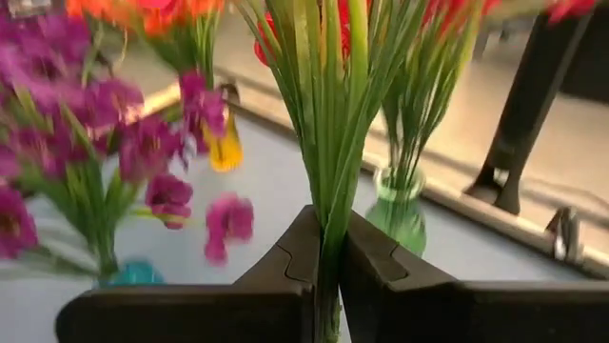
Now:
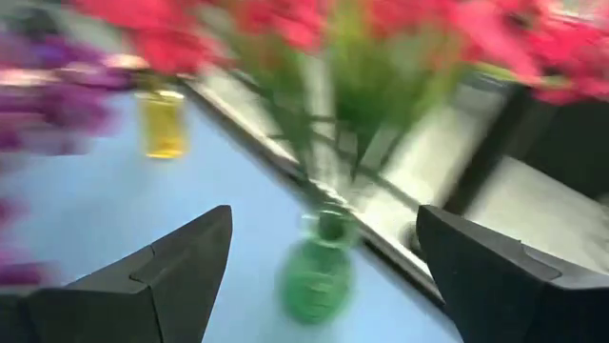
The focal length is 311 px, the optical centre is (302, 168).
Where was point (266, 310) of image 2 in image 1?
hidden
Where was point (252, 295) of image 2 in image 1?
hidden
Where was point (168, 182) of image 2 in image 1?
[238, 188]
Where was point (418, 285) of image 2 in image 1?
[481, 224]
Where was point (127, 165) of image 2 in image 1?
[199, 182]
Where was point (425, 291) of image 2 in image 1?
[491, 226]
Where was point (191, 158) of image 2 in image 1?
[250, 164]
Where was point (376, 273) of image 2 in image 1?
[441, 222]
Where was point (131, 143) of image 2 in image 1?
[197, 164]
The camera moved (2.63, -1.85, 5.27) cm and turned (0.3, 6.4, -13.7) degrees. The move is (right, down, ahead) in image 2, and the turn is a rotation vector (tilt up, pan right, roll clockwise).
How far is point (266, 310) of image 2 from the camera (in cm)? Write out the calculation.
In image 1: hidden, so can't triangulate
Depth by eye ≈ 33.8 cm
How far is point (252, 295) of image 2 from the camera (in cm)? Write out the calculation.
In image 1: hidden, so can't triangulate
Depth by eye ≈ 34.8 cm
